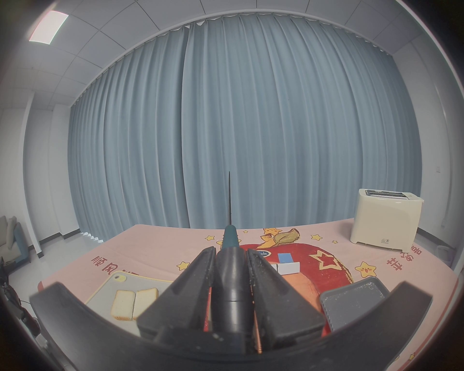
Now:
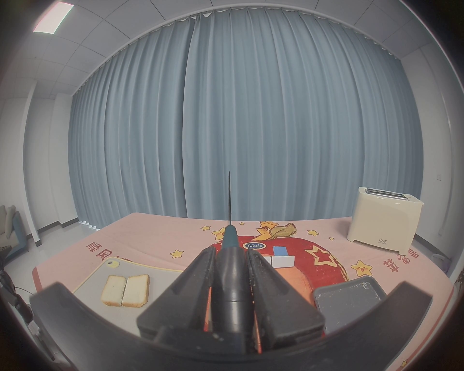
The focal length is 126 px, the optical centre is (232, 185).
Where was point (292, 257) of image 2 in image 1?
[297, 263]
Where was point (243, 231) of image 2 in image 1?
[247, 240]
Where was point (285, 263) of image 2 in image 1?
[291, 270]
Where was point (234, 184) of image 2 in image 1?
[235, 192]
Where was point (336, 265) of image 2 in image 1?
[340, 268]
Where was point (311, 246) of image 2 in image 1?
[316, 251]
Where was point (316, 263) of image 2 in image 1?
[321, 267]
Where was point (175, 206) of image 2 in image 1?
[177, 216]
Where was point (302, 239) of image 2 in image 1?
[306, 244]
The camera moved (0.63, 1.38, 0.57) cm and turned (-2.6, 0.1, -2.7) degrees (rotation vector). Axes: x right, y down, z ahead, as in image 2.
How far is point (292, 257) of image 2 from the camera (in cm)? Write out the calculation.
Match in image 1: (297, 263)
Lens distortion: too large to triangulate
Depth ≈ 25.1 cm
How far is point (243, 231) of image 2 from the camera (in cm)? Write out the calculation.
Match in image 1: (247, 240)
Lens distortion: small
Corrected for the turn = (247, 240) rotated by (2.6, -0.1, 2.7) degrees = (244, 234)
Parallax in y = 234 − 231 = 3 px, too small to triangulate
Depth ≈ 42.2 cm
